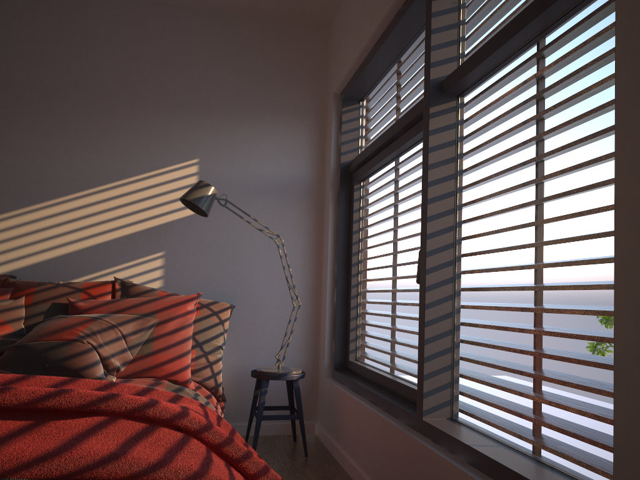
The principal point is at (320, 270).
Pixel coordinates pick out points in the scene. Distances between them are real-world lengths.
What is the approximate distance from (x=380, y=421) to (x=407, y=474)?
0.37 metres

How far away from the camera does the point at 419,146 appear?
2682mm

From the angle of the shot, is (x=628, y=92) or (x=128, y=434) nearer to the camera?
(x=628, y=92)

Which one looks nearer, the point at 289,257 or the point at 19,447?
the point at 19,447

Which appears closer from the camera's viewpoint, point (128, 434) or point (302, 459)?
point (128, 434)

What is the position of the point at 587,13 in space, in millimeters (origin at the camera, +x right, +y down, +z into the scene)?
(738, -710, 1529)

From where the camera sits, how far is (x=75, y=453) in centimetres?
149

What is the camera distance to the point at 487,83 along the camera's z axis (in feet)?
6.74

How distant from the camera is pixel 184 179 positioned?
374cm

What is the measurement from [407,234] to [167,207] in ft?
5.72

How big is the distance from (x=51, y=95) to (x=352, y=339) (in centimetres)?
251

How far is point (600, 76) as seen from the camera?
1467mm

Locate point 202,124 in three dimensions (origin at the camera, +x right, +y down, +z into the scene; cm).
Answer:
(-80, -100, 378)

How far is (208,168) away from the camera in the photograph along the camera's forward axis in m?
3.78

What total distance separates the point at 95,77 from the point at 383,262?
2.26 meters

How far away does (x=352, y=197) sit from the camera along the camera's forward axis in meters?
3.67

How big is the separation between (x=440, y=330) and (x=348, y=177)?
1747 mm

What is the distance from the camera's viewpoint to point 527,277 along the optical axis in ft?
5.76

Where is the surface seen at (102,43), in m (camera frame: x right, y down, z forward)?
(-1.44, -1.50, 3.66)

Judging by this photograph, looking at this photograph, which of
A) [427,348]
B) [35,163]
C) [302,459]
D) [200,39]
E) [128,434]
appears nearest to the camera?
[128,434]

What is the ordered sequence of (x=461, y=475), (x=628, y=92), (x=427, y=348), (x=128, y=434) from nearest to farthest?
(x=628, y=92) < (x=128, y=434) < (x=461, y=475) < (x=427, y=348)

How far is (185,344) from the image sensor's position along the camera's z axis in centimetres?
300

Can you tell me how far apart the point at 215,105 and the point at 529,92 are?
8.25 ft
